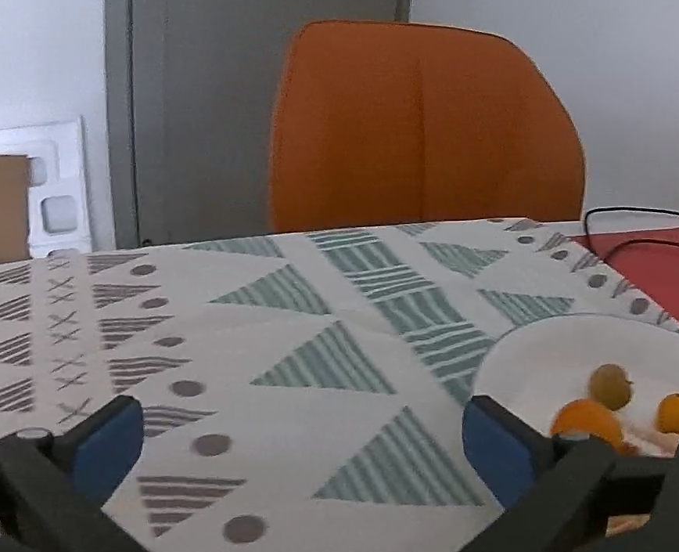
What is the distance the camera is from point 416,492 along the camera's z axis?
10.17 inches

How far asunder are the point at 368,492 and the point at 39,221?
1.504m

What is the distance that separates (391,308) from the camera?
388mm

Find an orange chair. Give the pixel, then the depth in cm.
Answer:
(421, 128), 76.6 cm

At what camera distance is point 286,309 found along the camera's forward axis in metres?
0.377

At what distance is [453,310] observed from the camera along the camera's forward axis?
39.9 cm

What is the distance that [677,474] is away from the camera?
0.260 ft

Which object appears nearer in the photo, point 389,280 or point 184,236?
point 389,280

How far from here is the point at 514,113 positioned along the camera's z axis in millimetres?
779

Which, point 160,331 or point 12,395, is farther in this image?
point 160,331

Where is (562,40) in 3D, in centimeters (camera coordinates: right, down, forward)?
(47.1, -48.8, 108.5)

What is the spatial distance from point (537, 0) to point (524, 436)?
1264 mm

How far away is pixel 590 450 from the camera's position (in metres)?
0.092

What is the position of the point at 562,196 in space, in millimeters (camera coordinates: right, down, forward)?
(315, -111, 777)

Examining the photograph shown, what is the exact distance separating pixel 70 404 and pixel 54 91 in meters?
1.359

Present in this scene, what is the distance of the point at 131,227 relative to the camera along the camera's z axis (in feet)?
5.313

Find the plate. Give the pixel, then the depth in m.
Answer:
[537,361], 0.314 m

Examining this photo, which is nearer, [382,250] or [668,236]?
[382,250]

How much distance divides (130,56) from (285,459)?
1.409 m
